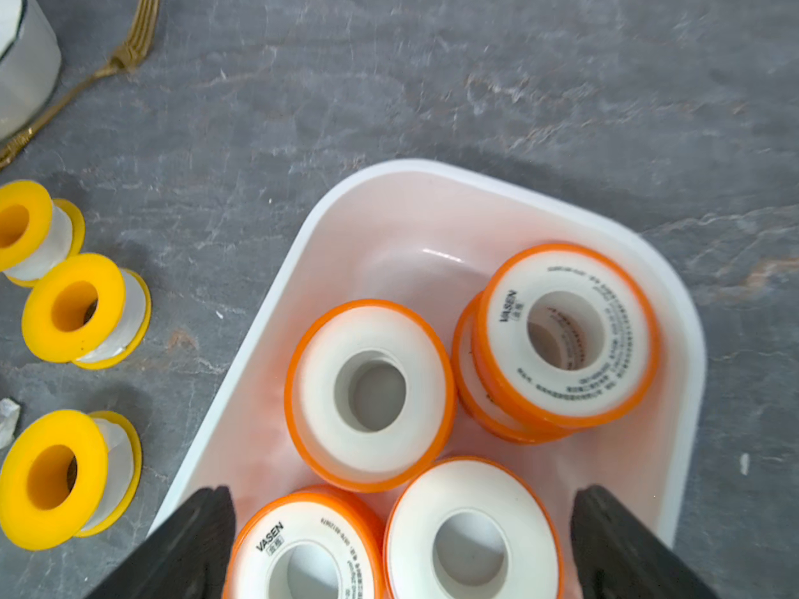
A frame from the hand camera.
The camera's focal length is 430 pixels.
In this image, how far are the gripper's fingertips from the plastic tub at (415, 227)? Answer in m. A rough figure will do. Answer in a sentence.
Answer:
The gap between the jaw tips and the plastic tub is about 0.14 m.
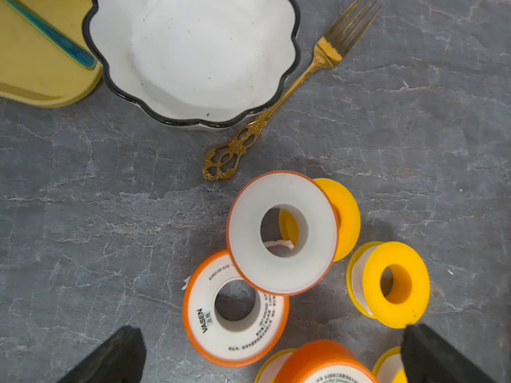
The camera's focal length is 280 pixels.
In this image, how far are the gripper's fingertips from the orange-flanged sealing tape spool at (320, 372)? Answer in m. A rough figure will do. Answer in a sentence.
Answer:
The gap between the jaw tips and the orange-flanged sealing tape spool at (320, 372) is about 0.10 m.
